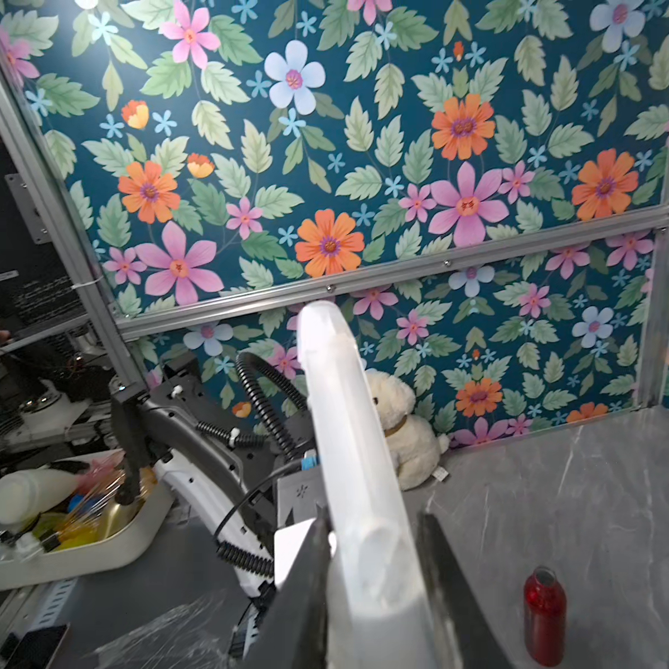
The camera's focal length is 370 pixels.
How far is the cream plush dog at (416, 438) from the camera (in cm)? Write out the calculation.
Real span ≈ 18.7 cm
Opposite edges: (398, 378), (428, 476)
Span in the image = √((428 - 398)² + (476 - 378)²) = 102 px
Depth = focal length · real span / span in the image = 370 · 18.7 / 102 = 67.8 cm
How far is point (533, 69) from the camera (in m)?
0.578
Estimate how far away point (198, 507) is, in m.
0.408
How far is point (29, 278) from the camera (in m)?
0.707
